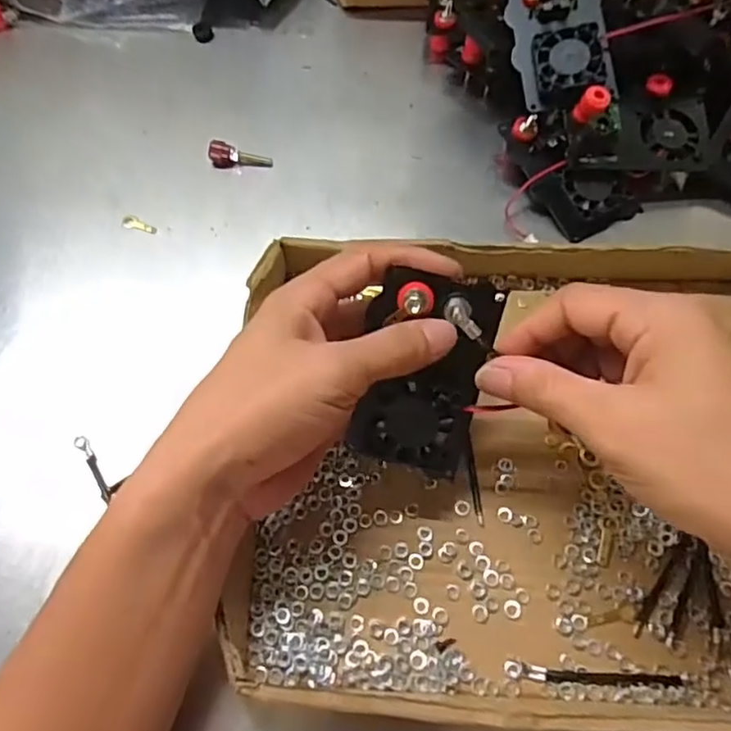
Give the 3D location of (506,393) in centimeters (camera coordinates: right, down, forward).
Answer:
(5.8, 1.1, 26.1)

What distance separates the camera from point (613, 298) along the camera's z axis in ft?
0.78

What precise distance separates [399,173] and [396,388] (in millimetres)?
195

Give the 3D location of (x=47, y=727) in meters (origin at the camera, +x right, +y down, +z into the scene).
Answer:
(-0.105, 0.119, 0.207)

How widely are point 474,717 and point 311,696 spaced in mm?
64

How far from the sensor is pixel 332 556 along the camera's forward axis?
30.2 centimetres

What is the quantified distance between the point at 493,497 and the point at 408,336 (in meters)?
0.11

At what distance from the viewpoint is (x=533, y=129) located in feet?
1.30

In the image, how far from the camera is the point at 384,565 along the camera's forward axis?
11.86 inches

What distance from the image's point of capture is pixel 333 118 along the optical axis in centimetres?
44.1

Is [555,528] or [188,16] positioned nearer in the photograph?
[555,528]

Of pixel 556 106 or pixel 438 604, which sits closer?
pixel 438 604

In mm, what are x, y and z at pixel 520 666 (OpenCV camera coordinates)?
(67, 131, 284)

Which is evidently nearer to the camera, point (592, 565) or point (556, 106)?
point (592, 565)

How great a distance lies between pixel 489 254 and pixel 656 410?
16.2 cm

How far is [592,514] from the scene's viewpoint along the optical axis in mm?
313

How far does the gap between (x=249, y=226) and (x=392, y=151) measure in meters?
0.12

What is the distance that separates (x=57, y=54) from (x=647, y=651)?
0.57 meters

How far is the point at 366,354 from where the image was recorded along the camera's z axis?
0.24 meters

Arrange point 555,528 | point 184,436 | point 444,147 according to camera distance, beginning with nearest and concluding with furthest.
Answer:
point 184,436 < point 555,528 < point 444,147

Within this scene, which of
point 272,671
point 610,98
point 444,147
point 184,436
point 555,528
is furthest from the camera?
point 444,147

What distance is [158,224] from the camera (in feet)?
1.30

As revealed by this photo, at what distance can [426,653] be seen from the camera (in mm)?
285
